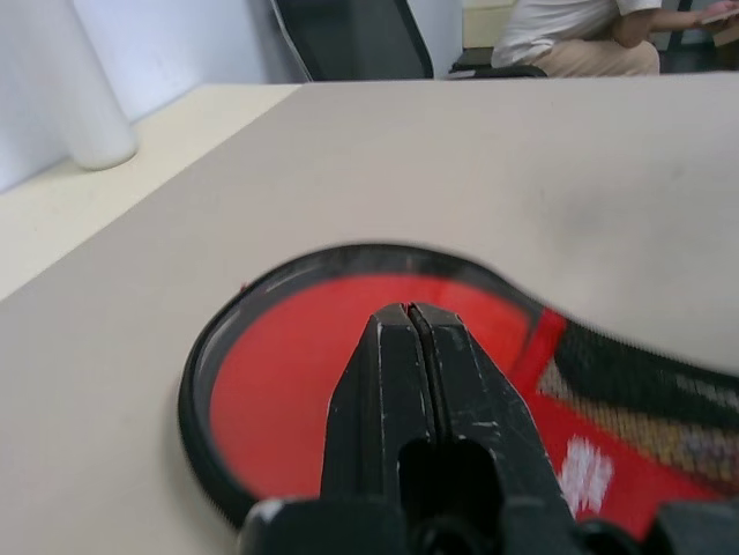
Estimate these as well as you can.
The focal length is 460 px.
Looking through the camera, point x=282, y=325 is about 25.5 cm away.
Relative to the camera, point x=206, y=390 sits at a depth of 22.5 cm.
In this photo, of point x=479, y=426 and point x=155, y=405, the more distant one is point x=155, y=405.
Point x=722, y=478 lies at roughly 15.9 cm from the camera.
In this image, the depth of point x=204, y=409 is roughly 21.8 cm.
Point x=170, y=494 has a depth from the camera of 20.6 cm.
